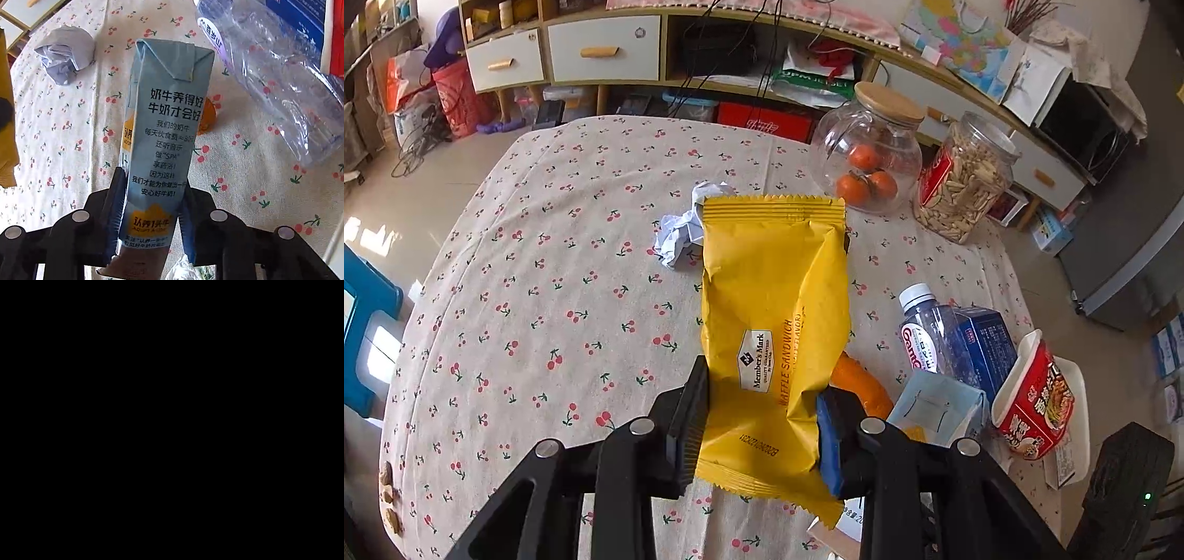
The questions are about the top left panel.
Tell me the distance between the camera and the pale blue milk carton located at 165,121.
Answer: 8.6 cm
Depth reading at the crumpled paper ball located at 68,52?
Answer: 23.2 cm
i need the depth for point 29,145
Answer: 30.3 cm
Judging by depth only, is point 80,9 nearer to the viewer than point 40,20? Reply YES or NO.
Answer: YES
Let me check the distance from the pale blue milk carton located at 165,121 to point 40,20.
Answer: 113.6 cm
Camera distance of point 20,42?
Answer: 101.0 cm
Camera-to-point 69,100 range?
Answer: 27.5 cm
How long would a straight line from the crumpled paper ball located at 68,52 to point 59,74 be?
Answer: 4.9 cm
